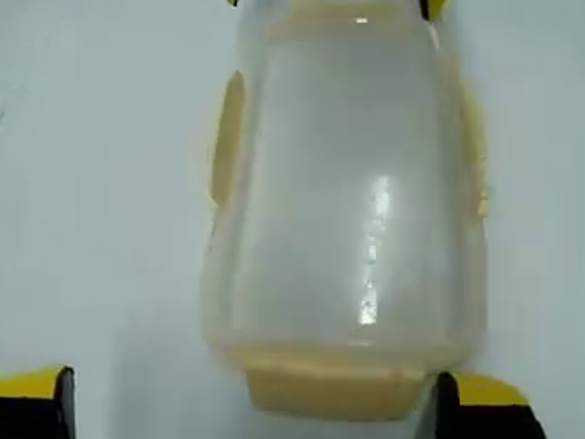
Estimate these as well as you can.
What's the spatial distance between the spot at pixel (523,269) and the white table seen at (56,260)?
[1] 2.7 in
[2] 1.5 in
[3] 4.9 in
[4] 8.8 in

[4]

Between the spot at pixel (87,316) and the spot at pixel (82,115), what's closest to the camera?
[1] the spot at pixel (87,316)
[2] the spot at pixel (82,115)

[1]

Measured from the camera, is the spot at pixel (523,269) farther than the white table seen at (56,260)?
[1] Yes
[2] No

[2]

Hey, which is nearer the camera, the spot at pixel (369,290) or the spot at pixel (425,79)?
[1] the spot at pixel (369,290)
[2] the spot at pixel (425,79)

[1]

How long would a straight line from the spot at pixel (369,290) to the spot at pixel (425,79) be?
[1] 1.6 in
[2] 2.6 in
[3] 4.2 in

[3]

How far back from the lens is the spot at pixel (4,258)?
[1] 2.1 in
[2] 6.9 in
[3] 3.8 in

[2]

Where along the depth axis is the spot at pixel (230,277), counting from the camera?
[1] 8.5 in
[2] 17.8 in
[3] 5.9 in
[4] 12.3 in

[3]

